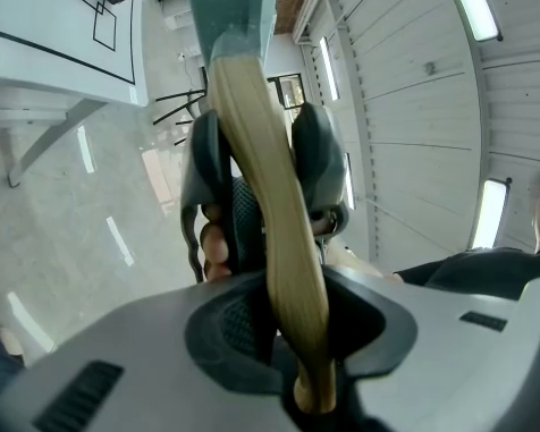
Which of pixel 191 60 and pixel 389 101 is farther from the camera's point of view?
pixel 191 60

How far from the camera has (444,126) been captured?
3.242ft

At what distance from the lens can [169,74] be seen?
1731 mm

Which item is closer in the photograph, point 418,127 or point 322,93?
point 418,127

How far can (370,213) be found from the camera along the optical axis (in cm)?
287.4

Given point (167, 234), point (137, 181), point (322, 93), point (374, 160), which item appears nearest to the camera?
point (137, 181)

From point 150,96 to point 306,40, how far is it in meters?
3.765

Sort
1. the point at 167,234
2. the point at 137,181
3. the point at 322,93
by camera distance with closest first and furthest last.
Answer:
the point at 137,181, the point at 167,234, the point at 322,93

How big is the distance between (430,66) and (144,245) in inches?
116.18

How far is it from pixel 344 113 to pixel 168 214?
10.570ft

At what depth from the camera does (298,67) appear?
3.208m

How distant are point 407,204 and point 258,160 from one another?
8.682 feet

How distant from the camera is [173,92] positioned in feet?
6.043

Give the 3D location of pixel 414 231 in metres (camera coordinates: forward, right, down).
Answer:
(1.925, 1.996, 0.301)

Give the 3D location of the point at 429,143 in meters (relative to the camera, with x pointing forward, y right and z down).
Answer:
(1.248, 1.692, -0.720)

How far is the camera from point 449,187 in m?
1.179

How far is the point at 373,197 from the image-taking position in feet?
8.974

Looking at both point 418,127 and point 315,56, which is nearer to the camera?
point 418,127

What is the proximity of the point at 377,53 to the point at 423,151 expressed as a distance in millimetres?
1443

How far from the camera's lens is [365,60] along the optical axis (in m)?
1.569

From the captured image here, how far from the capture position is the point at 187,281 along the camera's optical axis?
63.66 inches

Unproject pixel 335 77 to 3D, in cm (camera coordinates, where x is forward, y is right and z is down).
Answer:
(211.0, 103.0, -226.4)

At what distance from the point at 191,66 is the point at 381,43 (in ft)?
10.878
